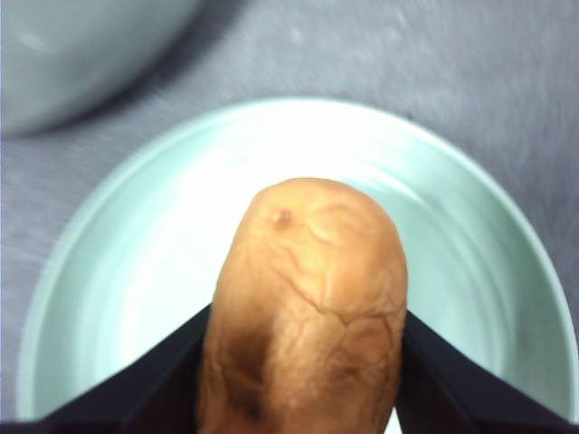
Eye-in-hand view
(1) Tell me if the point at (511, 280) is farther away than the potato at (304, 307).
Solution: Yes
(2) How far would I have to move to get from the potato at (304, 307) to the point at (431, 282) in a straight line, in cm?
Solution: The distance is about 9.4cm.
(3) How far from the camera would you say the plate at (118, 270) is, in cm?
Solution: Around 18.3cm.
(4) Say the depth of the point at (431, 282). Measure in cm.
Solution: It's about 16.5cm away.
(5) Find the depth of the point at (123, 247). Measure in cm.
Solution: Close to 18.5cm.
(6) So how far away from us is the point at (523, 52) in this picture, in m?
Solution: 0.188m.
